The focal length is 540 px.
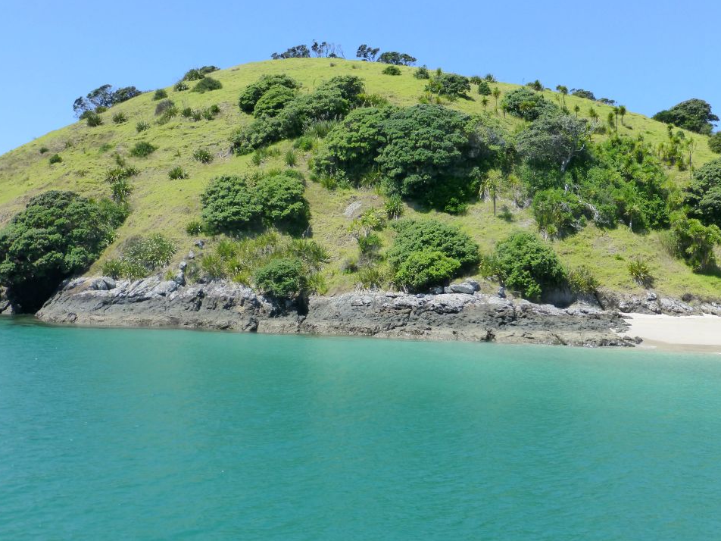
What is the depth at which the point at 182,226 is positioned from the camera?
4638cm

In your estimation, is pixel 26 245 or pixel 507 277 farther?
pixel 26 245

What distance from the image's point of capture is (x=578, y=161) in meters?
47.6

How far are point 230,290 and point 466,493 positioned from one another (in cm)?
3104

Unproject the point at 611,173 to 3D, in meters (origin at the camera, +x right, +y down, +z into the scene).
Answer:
(21.55, -8.35, 46.59)

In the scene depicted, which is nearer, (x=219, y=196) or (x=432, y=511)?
(x=432, y=511)

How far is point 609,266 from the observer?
3871 centimetres

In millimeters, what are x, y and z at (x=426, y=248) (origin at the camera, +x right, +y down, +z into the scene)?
(4568, -1555, 37912)

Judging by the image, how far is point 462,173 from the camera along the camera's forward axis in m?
46.8

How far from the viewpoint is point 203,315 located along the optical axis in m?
39.1

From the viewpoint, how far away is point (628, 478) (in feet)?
38.7

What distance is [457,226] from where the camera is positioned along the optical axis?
40933 millimetres

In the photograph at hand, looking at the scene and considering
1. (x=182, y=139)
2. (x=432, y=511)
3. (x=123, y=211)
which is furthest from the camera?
(x=182, y=139)

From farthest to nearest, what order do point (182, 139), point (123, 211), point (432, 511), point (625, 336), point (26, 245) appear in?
1. point (182, 139)
2. point (123, 211)
3. point (26, 245)
4. point (625, 336)
5. point (432, 511)

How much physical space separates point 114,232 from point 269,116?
69.5ft

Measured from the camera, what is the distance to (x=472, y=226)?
140 ft

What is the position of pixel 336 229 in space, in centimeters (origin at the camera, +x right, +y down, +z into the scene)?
(-197, -335, 4509)

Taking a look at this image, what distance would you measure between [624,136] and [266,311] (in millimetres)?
38401

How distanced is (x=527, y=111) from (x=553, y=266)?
26.8m

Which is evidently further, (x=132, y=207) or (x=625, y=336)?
(x=132, y=207)

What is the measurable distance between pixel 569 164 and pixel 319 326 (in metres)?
26.8

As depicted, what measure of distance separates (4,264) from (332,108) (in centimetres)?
3290

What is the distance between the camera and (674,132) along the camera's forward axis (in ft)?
195
